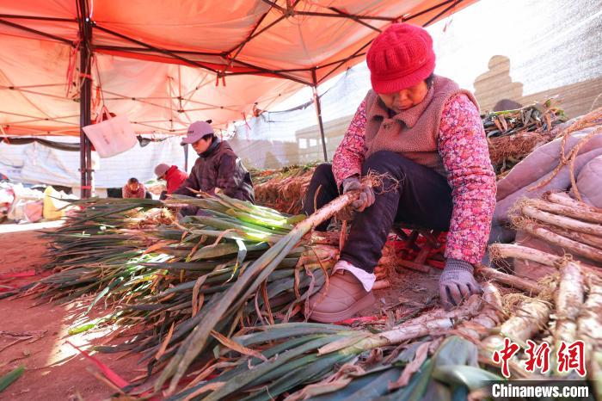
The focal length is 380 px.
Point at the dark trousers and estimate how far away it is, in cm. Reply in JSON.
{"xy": [388, 205], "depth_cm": 121.8}
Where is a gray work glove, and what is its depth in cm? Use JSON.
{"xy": [457, 283], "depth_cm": 107.9}
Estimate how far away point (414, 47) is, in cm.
117.2
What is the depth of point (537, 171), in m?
1.421
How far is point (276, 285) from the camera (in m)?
1.039
